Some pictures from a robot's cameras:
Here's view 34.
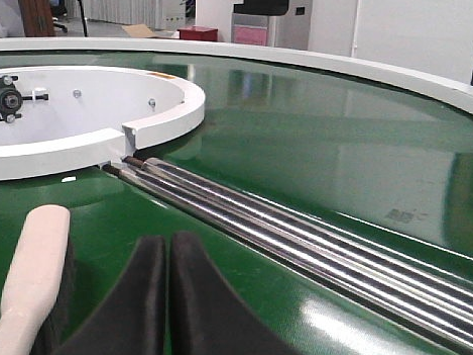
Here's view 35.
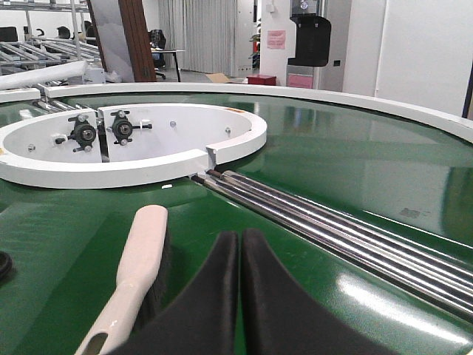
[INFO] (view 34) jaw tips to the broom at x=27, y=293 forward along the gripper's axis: 16 centimeters.
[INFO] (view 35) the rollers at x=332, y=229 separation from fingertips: 41 centimeters.
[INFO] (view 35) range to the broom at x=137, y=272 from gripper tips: 22 centimeters.
